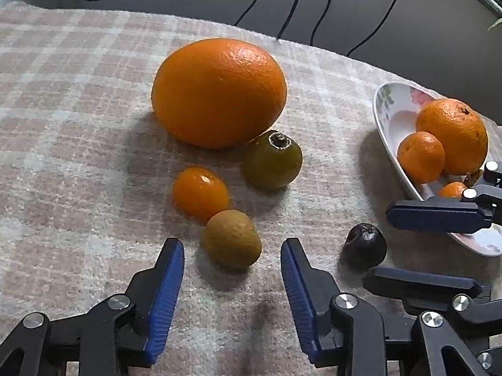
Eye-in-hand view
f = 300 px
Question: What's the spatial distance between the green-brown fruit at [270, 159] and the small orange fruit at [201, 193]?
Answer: It's about 4.0 cm.

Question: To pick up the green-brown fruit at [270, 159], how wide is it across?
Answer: Best guess: 3.1 cm.

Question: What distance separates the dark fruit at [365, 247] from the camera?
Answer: It's roughly 13.9 cm from the lens.

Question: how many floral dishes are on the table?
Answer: just one

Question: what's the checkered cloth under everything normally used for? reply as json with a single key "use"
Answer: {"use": "covering a table"}

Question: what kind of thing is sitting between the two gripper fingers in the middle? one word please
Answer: fruit

